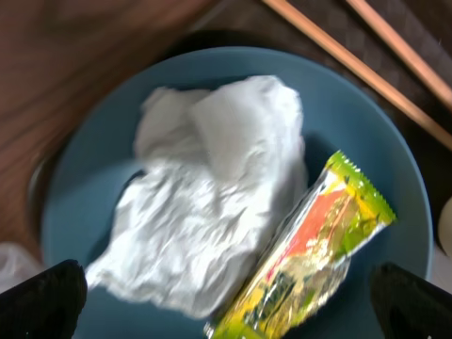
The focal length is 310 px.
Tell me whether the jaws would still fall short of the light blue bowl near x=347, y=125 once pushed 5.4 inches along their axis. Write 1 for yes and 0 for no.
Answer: 0
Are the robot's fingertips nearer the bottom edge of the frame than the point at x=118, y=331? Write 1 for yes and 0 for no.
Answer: 0.
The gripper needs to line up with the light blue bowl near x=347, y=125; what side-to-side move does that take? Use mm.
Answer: 68 millimeters right.
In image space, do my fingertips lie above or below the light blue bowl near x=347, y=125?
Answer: Below.
